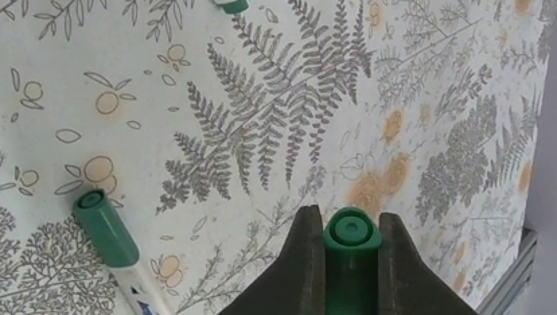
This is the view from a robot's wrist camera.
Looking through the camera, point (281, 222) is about 31.2 centimetres away.
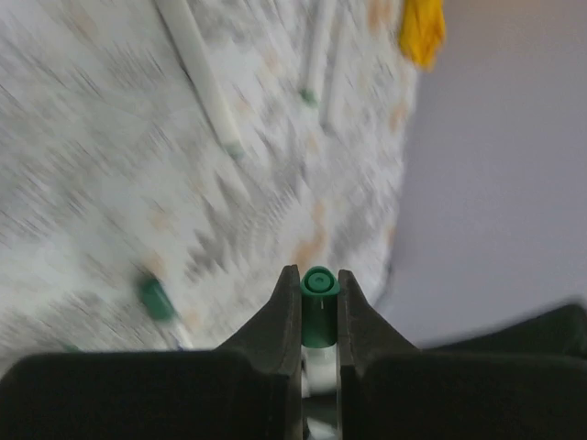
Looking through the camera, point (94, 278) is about 19.2 centimetres away.
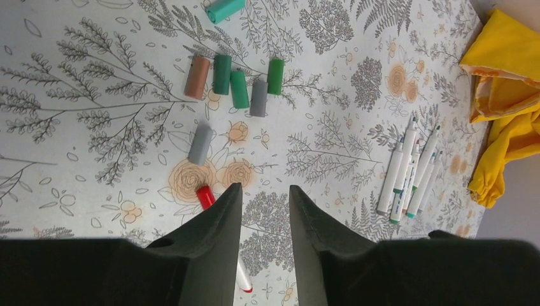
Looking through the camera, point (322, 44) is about 27.5 centimetres away.
